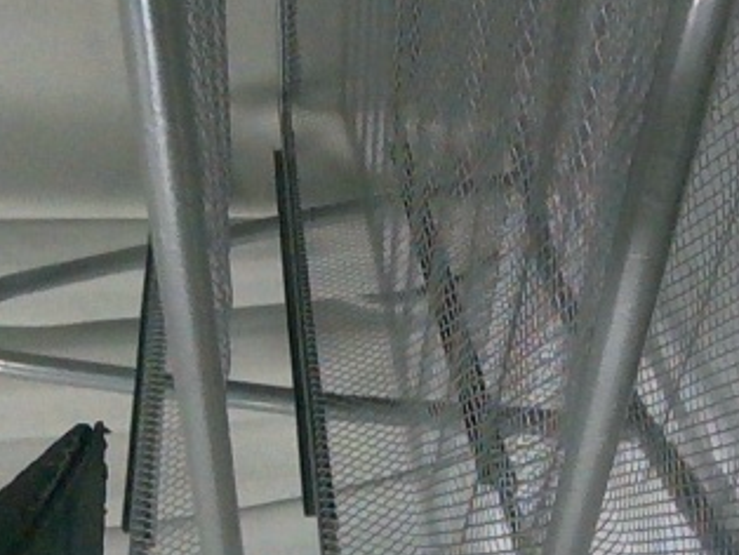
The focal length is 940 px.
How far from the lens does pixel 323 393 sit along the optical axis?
1.068 feet

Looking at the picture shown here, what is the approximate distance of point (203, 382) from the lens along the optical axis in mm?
130

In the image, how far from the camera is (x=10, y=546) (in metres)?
0.081

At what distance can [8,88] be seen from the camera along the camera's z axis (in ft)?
1.527

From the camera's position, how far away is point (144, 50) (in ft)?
0.330

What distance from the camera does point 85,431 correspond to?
97mm

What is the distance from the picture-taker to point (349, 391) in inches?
13.17

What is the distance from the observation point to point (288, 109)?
480mm

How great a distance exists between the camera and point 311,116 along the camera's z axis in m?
0.469
